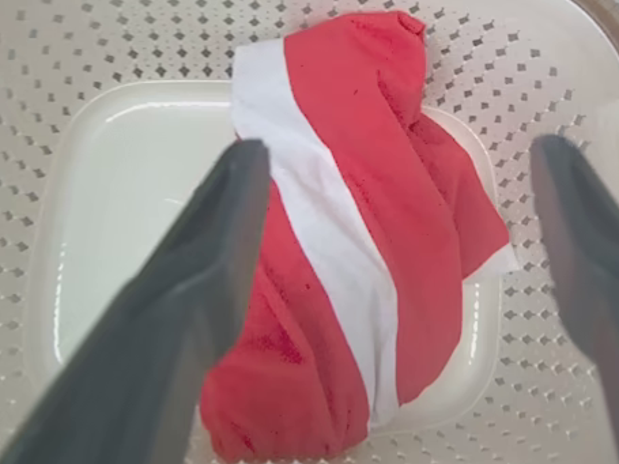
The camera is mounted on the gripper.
point (295,267) or point (132,232) farther away: Point (132,232).
point (41,263) camera distance: 15.3 inches.
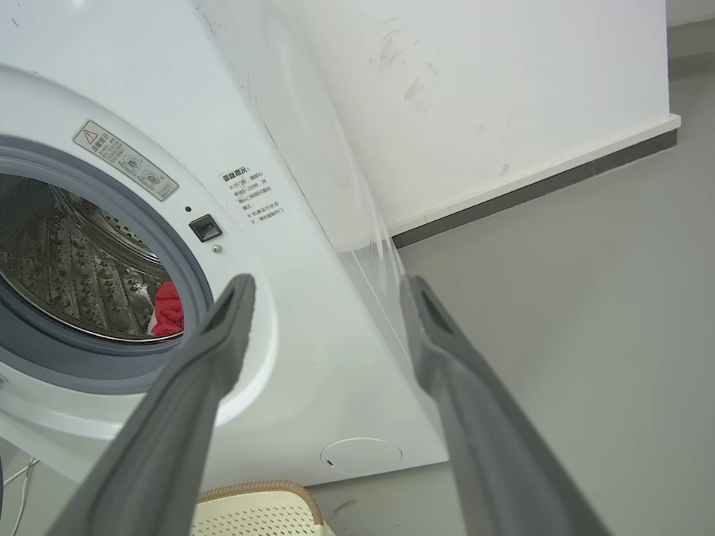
point (601,502) or point (621,395) farther away: Point (621,395).
point (547,184) camera distance: 36.5 inches.
